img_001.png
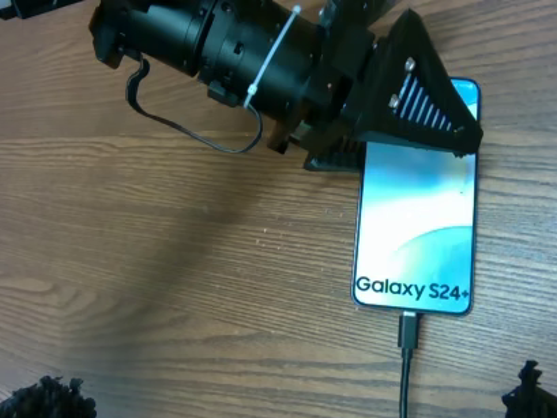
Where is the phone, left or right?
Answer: right
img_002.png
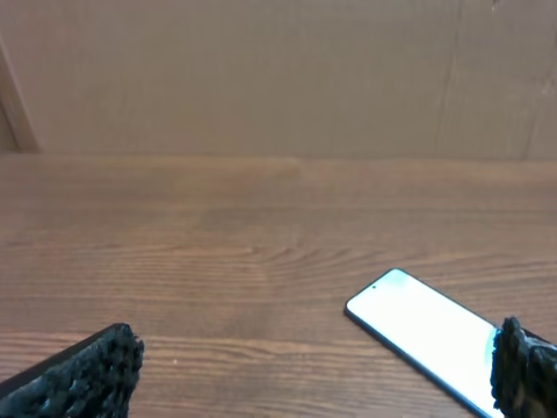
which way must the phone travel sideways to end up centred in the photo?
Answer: left
